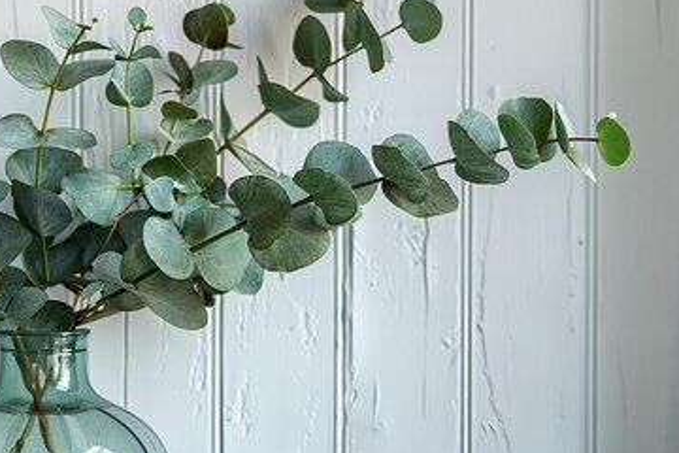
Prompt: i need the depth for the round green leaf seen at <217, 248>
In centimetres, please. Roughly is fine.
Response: 141 centimetres

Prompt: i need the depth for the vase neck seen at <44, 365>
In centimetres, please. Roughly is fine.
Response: 150 centimetres

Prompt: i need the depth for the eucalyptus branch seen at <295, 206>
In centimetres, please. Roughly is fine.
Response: 141 centimetres

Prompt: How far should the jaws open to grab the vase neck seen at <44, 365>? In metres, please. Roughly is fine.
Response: 0.06 metres

